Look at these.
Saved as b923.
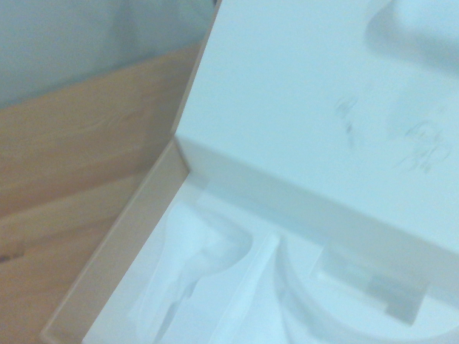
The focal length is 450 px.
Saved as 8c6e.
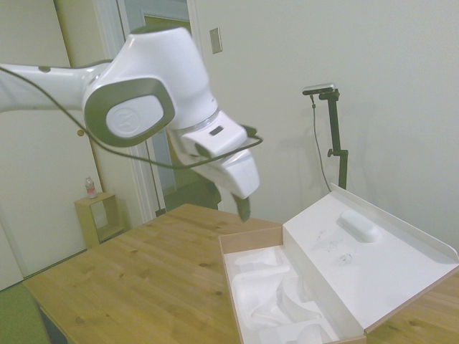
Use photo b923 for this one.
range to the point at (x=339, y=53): 14 in.
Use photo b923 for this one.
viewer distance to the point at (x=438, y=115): 13 in.
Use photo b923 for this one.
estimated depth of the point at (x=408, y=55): 14 in.
